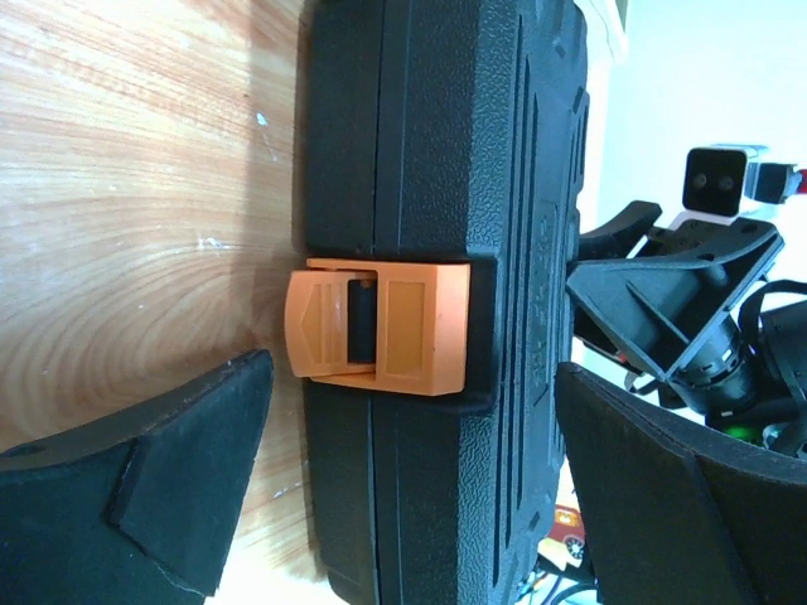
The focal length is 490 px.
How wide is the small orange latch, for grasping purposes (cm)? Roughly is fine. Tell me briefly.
From the image, the width of the small orange latch is estimated at 4 cm.
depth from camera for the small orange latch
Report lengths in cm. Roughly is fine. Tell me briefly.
The small orange latch sits 13 cm from the camera.
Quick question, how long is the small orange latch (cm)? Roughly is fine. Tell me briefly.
Along its longest axis, the small orange latch measures 5 cm.
